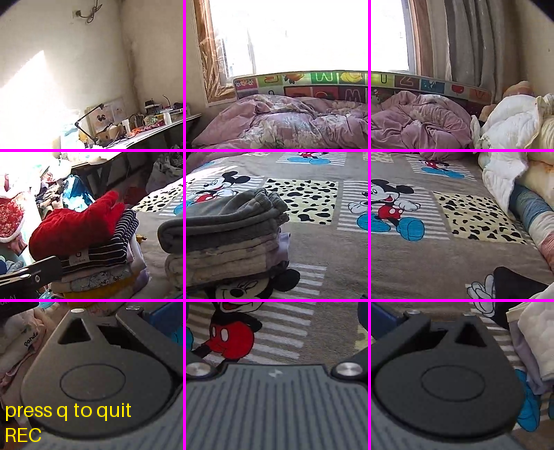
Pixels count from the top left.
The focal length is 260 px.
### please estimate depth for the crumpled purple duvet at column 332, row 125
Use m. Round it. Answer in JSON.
{"result_m": 1.22}

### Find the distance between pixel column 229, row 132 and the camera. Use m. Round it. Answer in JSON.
{"result_m": 1.41}

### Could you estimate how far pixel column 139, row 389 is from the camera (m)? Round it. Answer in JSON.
{"result_m": 0.04}

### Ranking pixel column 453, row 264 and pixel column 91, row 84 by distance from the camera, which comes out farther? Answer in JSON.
{"result": "pixel column 91, row 84"}

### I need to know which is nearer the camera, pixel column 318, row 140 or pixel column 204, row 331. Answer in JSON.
{"result": "pixel column 204, row 331"}

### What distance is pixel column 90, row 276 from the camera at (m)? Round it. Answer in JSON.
{"result_m": 0.41}

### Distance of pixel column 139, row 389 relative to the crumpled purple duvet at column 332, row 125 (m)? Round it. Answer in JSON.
{"result_m": 1.36}

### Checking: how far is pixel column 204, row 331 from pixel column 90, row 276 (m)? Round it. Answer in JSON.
{"result_m": 0.25}

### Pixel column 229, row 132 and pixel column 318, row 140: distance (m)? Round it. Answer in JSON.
{"result_m": 0.53}

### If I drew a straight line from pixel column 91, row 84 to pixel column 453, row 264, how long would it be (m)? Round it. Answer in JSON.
{"result_m": 2.28}

